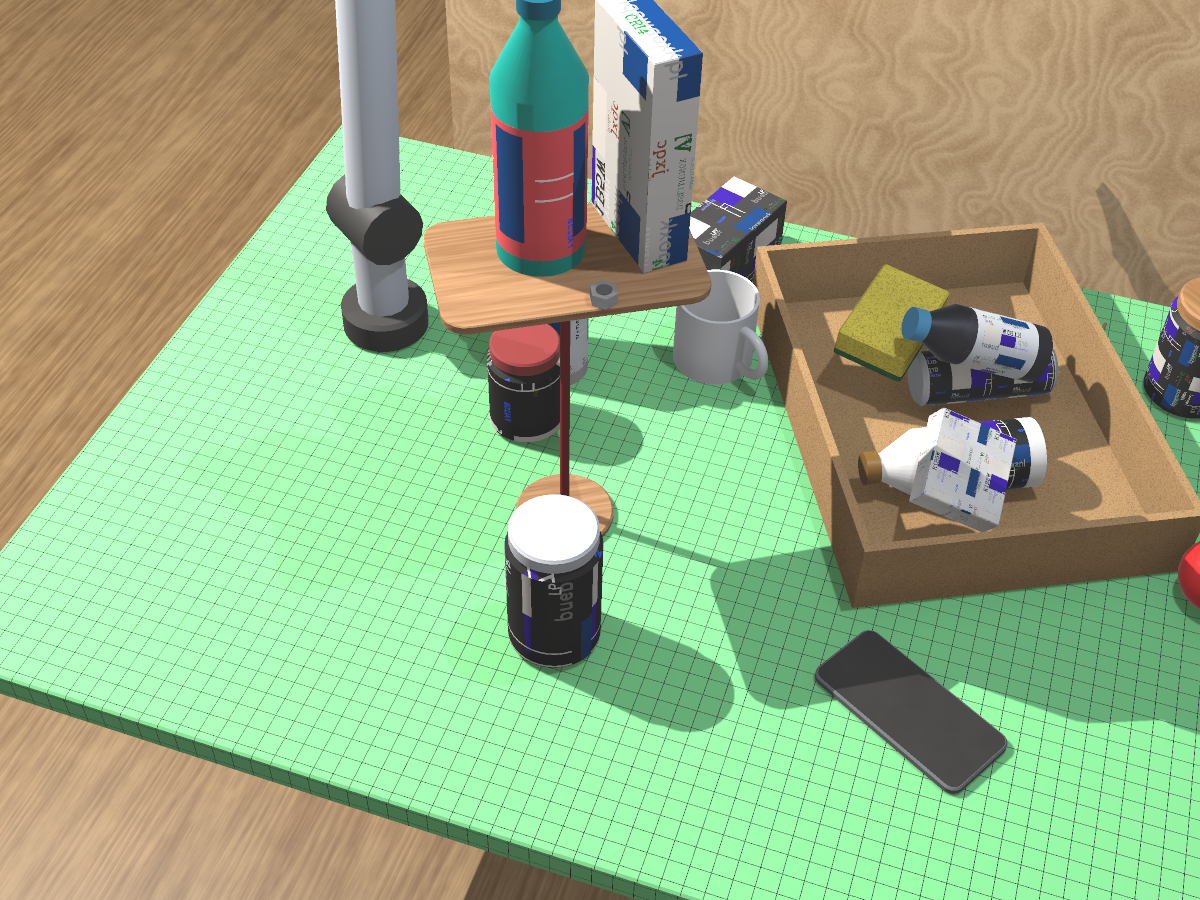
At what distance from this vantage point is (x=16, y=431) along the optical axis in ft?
7.835

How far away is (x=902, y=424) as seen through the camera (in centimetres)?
145.9

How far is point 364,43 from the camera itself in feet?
4.235

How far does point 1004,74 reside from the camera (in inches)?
72.27

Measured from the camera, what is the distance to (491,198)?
1.695 m

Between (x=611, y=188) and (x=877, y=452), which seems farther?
(x=877, y=452)

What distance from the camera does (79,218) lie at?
2.757 meters

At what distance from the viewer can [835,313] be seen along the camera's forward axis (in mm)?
1568

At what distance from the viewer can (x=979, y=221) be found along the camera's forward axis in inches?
78.39

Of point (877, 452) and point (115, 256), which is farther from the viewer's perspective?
point (115, 256)

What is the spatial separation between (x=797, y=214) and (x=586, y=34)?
373mm

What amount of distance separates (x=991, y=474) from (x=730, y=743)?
33.1 cm

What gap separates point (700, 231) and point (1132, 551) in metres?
0.524

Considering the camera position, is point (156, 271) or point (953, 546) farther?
point (156, 271)

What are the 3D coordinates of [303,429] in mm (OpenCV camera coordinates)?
(-281, -19, 1444)

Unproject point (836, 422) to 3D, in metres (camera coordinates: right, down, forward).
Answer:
(0.226, -0.026, 1.459)

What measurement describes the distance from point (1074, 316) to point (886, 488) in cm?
27.6
